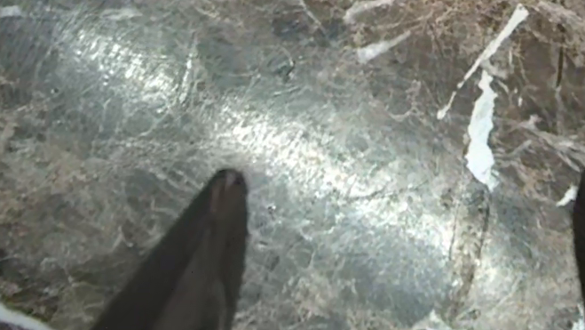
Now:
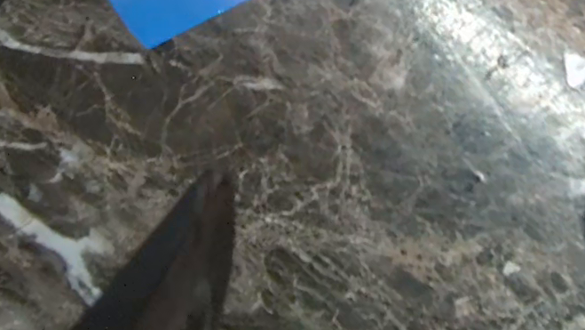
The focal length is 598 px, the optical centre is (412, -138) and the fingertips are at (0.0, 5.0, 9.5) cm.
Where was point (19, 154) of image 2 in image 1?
out of view
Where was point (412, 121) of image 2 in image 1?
[242, 24]
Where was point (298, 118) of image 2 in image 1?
[154, 39]
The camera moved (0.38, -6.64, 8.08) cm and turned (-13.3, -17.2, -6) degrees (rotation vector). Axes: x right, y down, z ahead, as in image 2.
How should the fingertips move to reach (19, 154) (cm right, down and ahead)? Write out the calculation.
Match in image 1: out of view, so can't triangulate
Depth ≈ 18.2 cm
Right of the camera ≈ -11.9 cm
Down from the camera ≈ 8.3 cm
From the fingertips = (right, down, depth) - fingertips = (-11.9, 8.3, 18.2) - (0.0, 5.0, 9.5) = (-11.9, 3.3, 8.7) cm
Would the fingertips close on that exact spot? no
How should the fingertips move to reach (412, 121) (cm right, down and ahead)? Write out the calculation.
Match in image 1: (242, 24)
Lens distortion: small
Without the rotation = (242, 24) rotated by (13.3, 17.2, 6) degrees = (421, -131)
Shift in y = -131 - 121 = -252 px
Pixels from centre = -131 - (-138) = 7 px
Depth = (focal length · move down - pixels from centre · move ahead) / shift = (598 · (-6.64) - 7 · 8.08) / (-252) = (-3970.72 - 56.56) / (-252) = -4027.28 / (-252) = 16.0 cm
Right of the camera ≈ 0.0 cm
Down from the camera ≈ 6.5 cm
From the fingertips = (right, down, depth) - fingertips = (0.0, 6.5, 16.0) - (0.0, 5.0, 9.5) = (0.0, 1.5, 6.5) cm
Would the fingertips close on that exact spot? no
